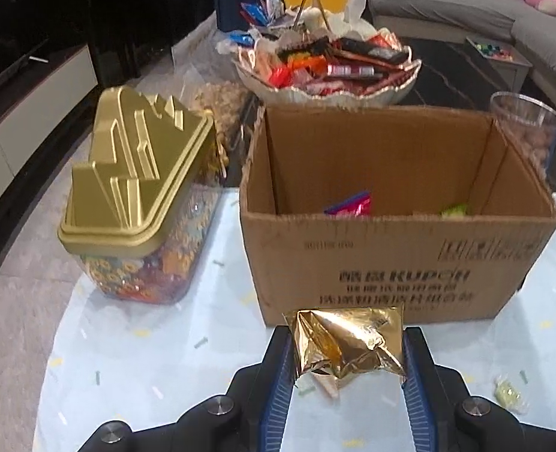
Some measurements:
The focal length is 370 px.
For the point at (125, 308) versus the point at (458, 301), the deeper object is the point at (125, 308).
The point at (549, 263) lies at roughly 13.8 inches from the camera.
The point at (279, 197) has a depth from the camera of 16.2 inches.
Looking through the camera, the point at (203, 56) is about 21.4 inches away.
